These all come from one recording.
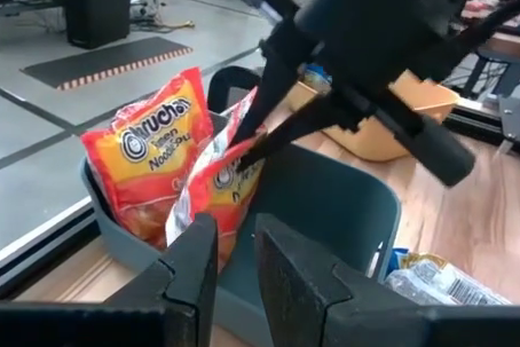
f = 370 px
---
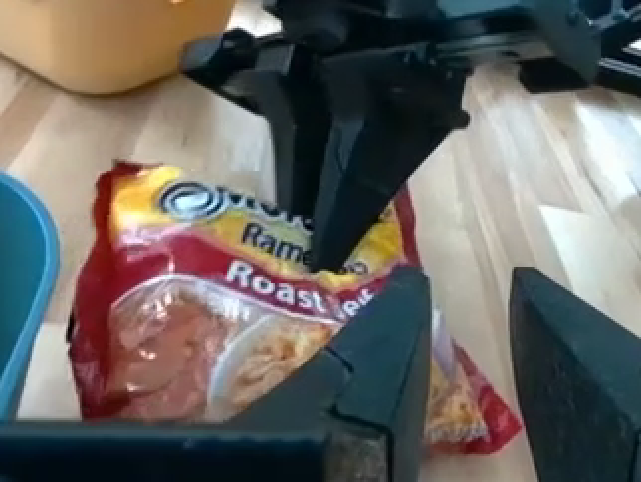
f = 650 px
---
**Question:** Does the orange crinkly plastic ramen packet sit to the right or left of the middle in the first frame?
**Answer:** Left

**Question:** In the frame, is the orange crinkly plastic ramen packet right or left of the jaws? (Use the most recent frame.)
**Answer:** Left

